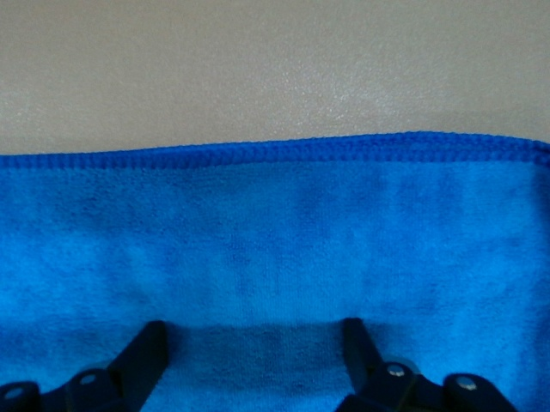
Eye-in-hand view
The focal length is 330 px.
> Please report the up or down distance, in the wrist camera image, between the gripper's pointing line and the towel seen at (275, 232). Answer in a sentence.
The gripper's vertical error to the towel seen at (275, 232), expressed in its own frame, is 5.3 cm up.
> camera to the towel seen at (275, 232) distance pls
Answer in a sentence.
The range from the camera to the towel seen at (275, 232) is 13.5 cm.
